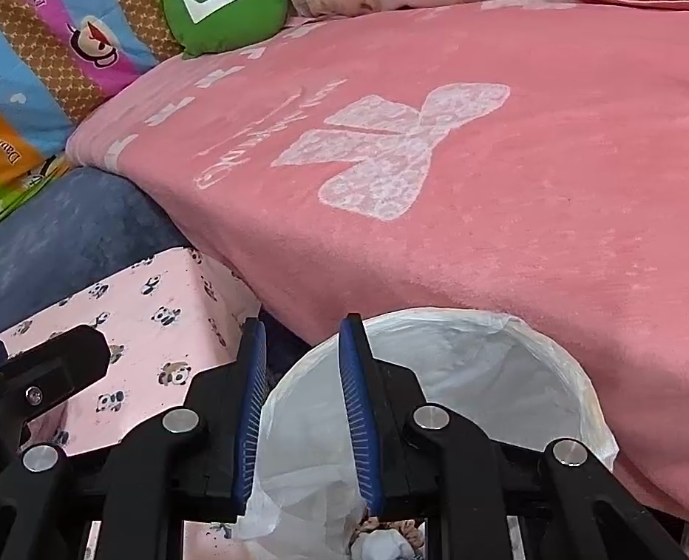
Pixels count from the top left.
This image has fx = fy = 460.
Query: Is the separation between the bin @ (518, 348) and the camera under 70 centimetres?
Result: Yes
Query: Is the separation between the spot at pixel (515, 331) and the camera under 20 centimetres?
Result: No
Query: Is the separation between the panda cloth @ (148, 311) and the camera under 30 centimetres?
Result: No
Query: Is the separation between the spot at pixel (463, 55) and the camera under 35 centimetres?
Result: No
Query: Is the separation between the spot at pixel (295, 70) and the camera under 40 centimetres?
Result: No
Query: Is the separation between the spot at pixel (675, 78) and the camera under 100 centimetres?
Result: Yes
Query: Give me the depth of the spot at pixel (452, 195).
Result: 40.3 centimetres
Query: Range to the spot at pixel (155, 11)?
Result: 104.8 centimetres
